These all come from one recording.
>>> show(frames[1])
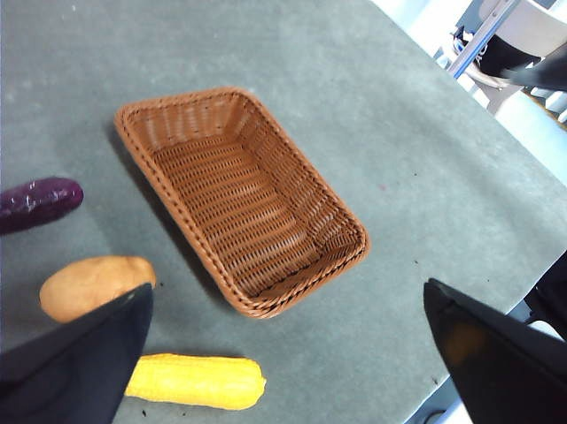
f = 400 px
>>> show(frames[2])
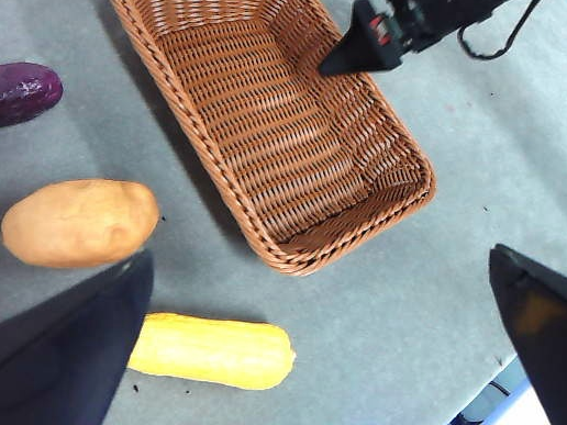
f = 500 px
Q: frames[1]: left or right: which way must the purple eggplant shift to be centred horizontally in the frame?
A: right
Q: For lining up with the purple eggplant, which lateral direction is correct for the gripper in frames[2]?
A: left
